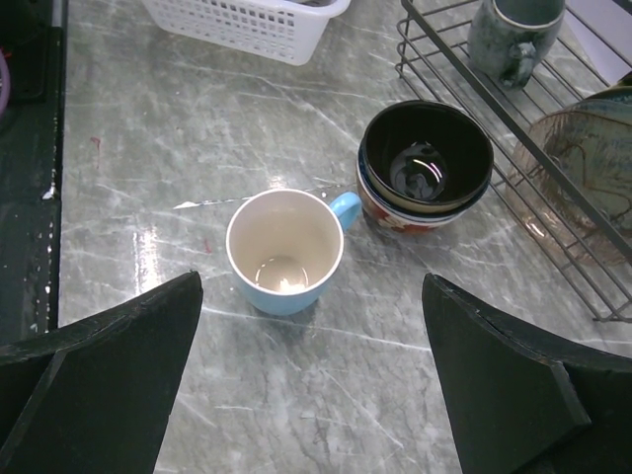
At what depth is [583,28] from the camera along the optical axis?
58.6 centimetres

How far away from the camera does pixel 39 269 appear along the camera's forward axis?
13.39 inches

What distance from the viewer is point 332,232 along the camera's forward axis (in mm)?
290

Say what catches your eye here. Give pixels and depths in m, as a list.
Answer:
- dark bowl [425,162]: 0.380 m
- light blue mug [284,252]: 0.358 m

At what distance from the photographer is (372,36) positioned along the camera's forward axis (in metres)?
0.528

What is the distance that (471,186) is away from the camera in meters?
0.333

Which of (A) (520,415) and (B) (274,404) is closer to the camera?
(A) (520,415)

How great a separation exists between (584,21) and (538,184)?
1.053 feet

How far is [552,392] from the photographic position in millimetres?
64

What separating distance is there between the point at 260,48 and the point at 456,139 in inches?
10.29

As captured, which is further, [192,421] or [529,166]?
[529,166]

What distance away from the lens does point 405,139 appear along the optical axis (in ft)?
1.228

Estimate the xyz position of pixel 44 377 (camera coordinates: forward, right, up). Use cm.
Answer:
(6.8, -4.9, -2.5)

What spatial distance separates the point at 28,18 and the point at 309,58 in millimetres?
313

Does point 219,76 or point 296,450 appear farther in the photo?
point 219,76

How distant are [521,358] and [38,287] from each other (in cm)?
38.7

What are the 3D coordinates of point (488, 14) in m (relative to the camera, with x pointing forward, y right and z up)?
(0.427, 0.183, 0.245)

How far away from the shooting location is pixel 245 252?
307 mm
